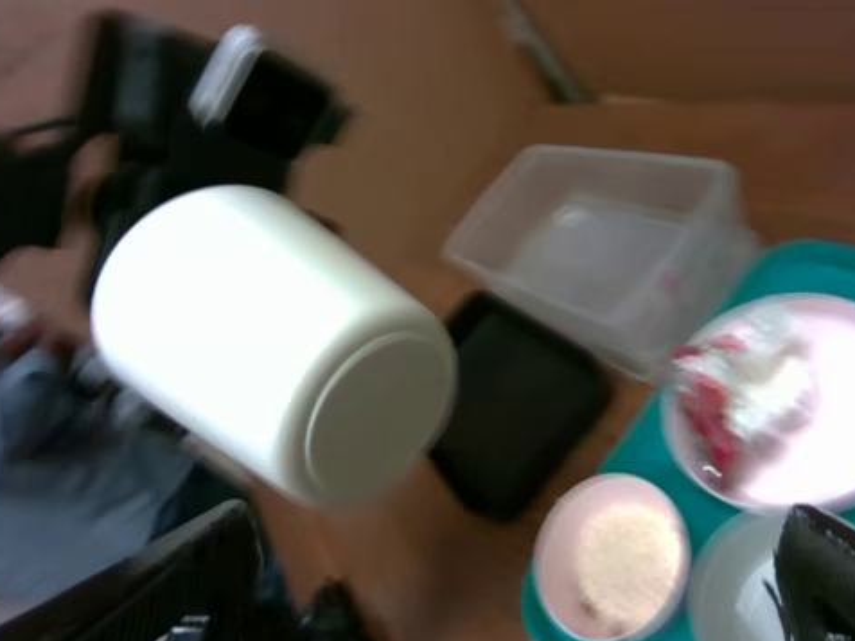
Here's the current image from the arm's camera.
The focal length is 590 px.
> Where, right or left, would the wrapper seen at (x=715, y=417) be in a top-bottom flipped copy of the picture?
Right
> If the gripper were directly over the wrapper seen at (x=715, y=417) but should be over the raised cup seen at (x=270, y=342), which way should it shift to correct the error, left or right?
Left
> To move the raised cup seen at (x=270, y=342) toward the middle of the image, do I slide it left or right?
Right
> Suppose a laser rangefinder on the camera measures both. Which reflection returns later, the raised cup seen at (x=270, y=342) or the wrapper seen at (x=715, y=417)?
The wrapper
